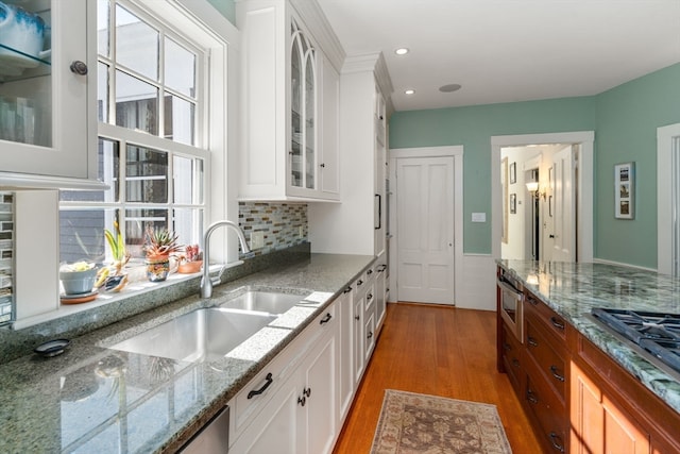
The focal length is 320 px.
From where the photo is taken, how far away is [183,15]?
1.48 m

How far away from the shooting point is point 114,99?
4.27ft

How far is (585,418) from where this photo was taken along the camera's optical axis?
1.19 meters

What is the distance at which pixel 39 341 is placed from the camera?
0.95m

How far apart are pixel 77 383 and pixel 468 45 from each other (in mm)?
3132

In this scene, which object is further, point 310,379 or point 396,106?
point 396,106

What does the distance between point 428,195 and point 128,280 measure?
12.0ft

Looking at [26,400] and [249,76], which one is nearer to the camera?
[26,400]

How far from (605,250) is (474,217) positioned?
4.68 ft

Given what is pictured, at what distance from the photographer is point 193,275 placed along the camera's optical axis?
5.12ft

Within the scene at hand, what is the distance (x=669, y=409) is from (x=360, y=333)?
1.61 metres

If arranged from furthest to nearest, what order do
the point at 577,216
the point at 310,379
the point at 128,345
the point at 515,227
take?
the point at 515,227 → the point at 577,216 → the point at 310,379 → the point at 128,345

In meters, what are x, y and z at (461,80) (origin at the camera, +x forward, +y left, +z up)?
(3.37, -1.27, 1.53)

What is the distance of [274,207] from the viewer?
2.41m

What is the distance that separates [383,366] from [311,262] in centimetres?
104

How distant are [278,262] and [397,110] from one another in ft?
9.78

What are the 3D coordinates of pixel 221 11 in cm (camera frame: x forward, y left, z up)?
(177, 65, 118)

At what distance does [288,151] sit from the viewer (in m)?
1.85

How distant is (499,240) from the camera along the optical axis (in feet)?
13.4

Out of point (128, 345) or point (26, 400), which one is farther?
point (128, 345)

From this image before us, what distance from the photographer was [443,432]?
1868 millimetres

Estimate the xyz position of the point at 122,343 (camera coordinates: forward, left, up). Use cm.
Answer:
(104, 70, -38)

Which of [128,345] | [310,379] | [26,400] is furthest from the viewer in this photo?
[310,379]
